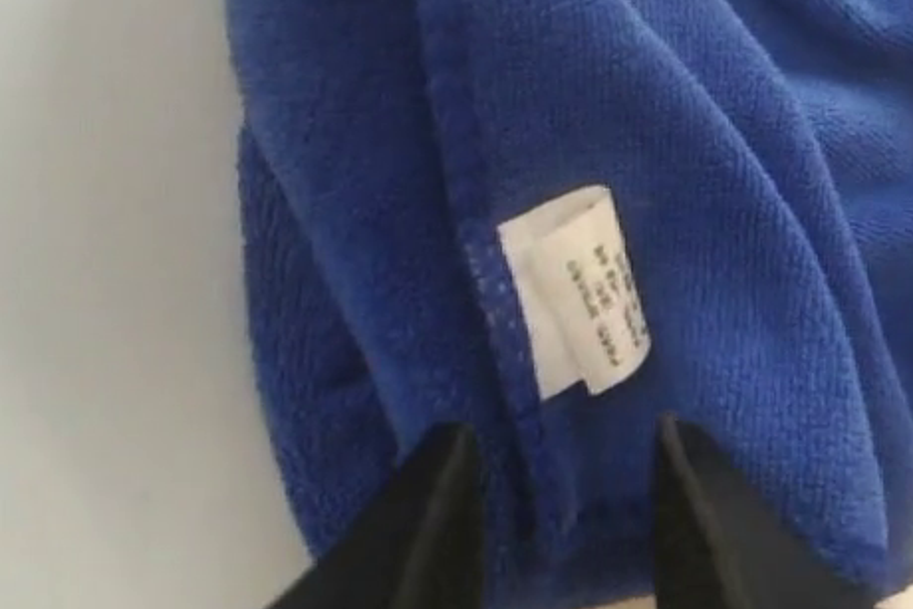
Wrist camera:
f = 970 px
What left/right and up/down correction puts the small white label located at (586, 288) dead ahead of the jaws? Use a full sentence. Lining up the fingers on the small white label located at (586, 288) means moving them 3 mm to the right and 18 mm up.
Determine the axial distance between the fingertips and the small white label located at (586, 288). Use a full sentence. Along the gripper's pointing direction, the small white label located at (586, 288) lies ahead of the fingertips by 21 mm.
